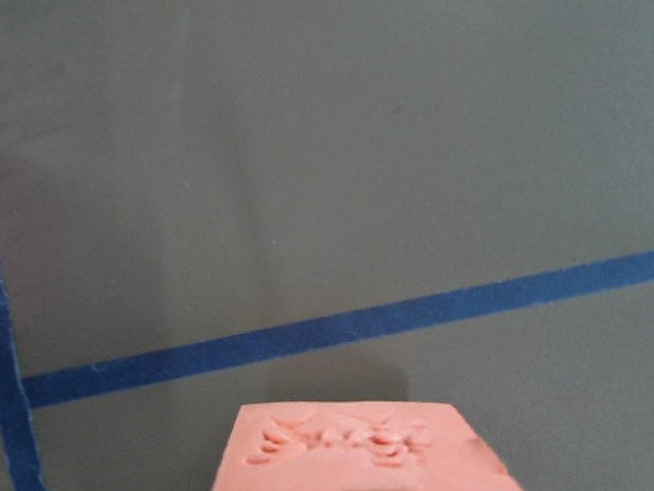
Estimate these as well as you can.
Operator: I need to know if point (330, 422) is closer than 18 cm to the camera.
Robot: yes
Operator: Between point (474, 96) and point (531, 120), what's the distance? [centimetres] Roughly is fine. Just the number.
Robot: 2
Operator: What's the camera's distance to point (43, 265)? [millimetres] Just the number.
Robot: 162
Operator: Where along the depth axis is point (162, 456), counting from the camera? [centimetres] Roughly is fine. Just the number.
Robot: 17
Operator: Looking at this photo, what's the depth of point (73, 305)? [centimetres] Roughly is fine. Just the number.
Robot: 16
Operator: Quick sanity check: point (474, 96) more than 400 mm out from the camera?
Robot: no
